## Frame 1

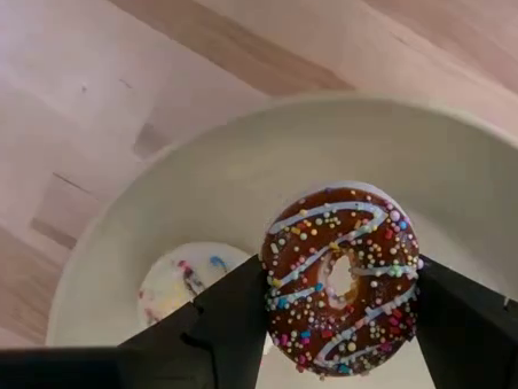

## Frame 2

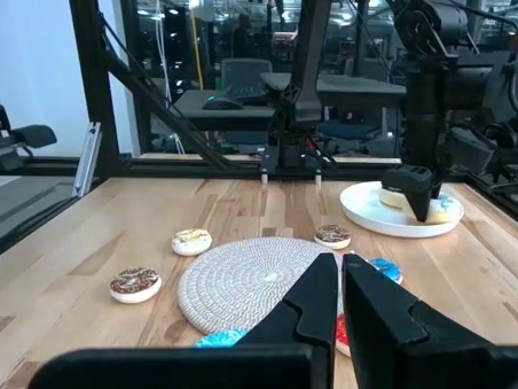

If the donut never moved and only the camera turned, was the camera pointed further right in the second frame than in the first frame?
yes
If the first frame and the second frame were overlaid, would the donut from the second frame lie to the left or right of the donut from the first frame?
left
